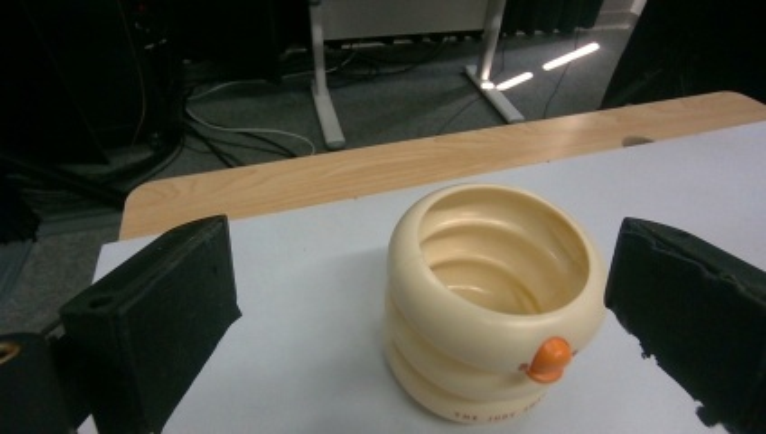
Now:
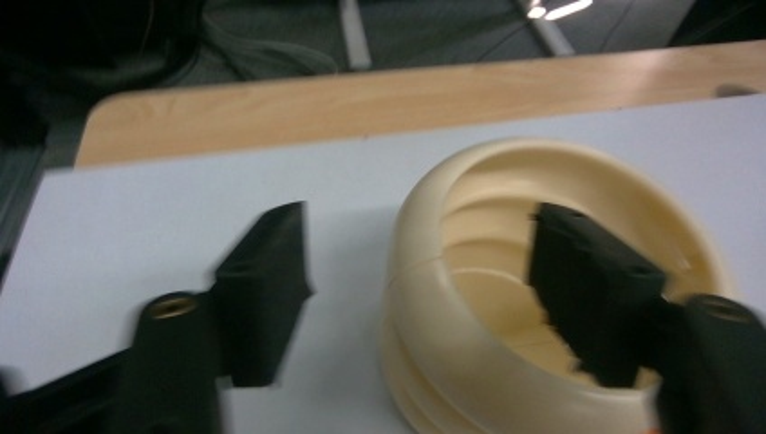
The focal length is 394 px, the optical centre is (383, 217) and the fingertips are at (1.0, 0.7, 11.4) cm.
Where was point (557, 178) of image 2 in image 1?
[494, 209]
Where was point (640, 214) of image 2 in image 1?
[552, 229]
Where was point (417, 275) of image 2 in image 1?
[406, 268]
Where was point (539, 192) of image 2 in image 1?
[483, 219]
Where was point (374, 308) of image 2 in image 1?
[378, 319]
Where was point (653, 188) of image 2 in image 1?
[553, 210]
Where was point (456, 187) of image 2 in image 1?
[427, 217]
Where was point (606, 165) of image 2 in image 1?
[523, 196]
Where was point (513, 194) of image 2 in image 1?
[466, 222]
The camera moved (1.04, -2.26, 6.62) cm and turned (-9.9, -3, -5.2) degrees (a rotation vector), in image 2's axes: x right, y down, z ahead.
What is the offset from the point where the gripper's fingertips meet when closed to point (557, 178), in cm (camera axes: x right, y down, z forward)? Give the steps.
Same point in image 1: (494, 209)
Lens distortion: small
With the camera's turn undone = (494, 209) rotated by (9.9, 3, 5.2) degrees = (522, 151)
Parallax in x = 522 - 557 = -35 px
Pixels from centre = 522 - 383 = 139 px
Depth = (focal length * move right - pixels from centre * move ahead) / parallax = (394 * 1.04 - 139 * 6.62) / (-35) = (409.76 - 920.18) / (-35) = -510.42 / (-35) = 14.6 cm
Right of the camera = (x - centre x) * depth / focal length = (557 - 383) * 14.6 / 394 = 6.4 cm
Down from the camera = (y - centre y) * depth / focal length = (178 - 217) * 14.6 / 394 = -1.4 cm
Offset = (right, down, depth) - fingertips = (6.4, -1.4, 14.6) - (1.0, 0.7, 11.4) = (5.4, -2.1, 3.2) cm
If I closed now, would that point be between the fingertips? no
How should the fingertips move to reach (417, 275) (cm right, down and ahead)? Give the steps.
Same point in image 1: (406, 268)
Lens distortion: small
With the camera's turn undone = (406, 268) rotated by (9.9, 3, 5.2) degrees = (425, 203)
Parallax in y = 203 - 275 = -72 px
Pixels from centre = 203 - 217 = -14 px
Depth = (focal length * move down - pixels from centre * move ahead) / parallax = (394 * (-2.26) - (-14) * 6.62) / (-72) = (-890.44 - (-92.68)) / (-72) = -797.76 / (-72) = 11.1 cm
Right of the camera = (x - centre x) * depth / focal length = (417 - 383) * 11.1 / 394 = 1.0 cm
Down from the camera = (y - centre y) * depth / focal length = (275 - 217) * 11.1 / 394 = 1.6 cm
Offset = (right, down, depth) - fingertips = (1.0, 1.6, 11.1) - (1.0, 0.7, 11.4) = (0.0, 0.9, -0.3) cm
If I closed now, would that point be between the fingertips? yes
